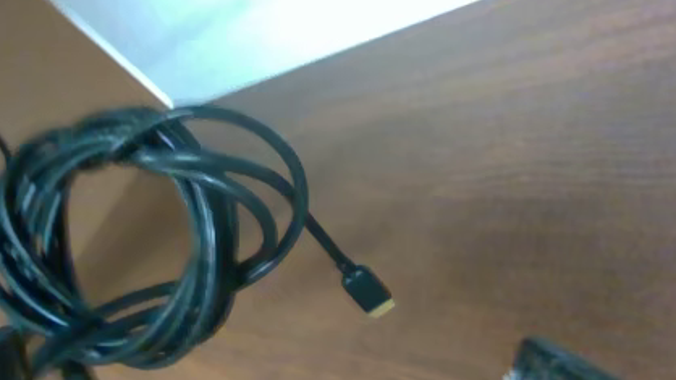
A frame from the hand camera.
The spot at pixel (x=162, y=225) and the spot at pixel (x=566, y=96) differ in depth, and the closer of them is the spot at pixel (x=566, y=96).
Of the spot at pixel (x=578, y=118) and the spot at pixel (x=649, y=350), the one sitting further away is the spot at pixel (x=578, y=118).
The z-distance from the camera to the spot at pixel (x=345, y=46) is 68.7 centimetres.
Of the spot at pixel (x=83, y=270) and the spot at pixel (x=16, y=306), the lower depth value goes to the spot at pixel (x=16, y=306).
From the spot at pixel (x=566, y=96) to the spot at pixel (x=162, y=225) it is 54.9 centimetres.
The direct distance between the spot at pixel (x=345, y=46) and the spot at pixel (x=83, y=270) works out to 55.9 centimetres.
